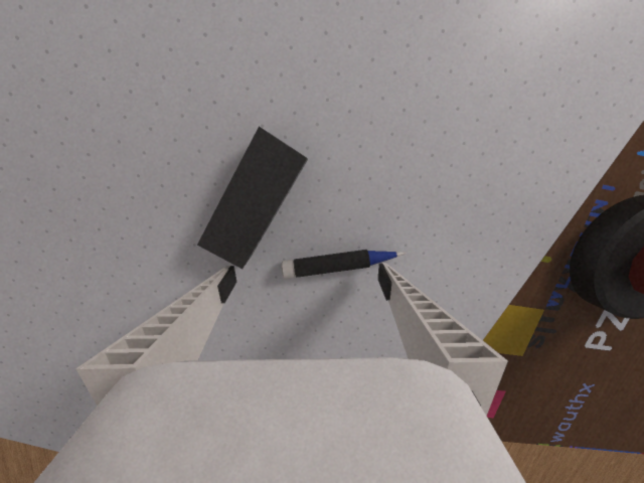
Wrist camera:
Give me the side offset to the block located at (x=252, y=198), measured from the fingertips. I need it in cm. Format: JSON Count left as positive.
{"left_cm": 3}
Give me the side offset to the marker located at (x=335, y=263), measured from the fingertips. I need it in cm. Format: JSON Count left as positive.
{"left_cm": -2}
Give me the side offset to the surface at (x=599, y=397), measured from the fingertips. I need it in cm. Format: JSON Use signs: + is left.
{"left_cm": -27}
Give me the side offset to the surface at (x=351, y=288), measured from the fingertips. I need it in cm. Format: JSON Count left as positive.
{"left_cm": -3}
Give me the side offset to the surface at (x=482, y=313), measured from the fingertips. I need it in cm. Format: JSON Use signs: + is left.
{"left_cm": -14}
